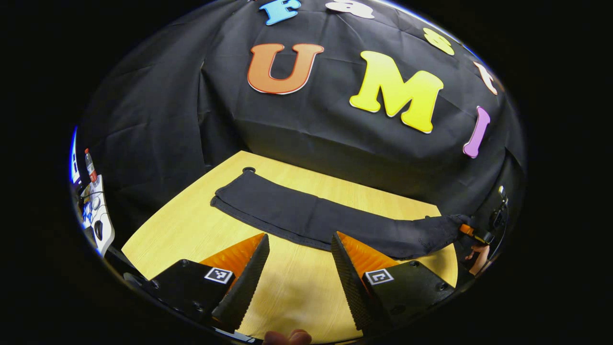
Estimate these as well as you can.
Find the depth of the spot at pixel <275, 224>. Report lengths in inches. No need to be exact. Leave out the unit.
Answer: 15
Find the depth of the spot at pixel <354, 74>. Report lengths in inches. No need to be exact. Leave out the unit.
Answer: 16
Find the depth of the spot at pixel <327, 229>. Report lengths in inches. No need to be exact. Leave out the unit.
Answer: 16
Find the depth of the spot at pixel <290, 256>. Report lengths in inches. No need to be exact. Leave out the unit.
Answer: 12
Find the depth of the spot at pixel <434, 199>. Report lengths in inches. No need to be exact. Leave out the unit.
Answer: 22
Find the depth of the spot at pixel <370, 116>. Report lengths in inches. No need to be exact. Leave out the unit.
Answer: 19
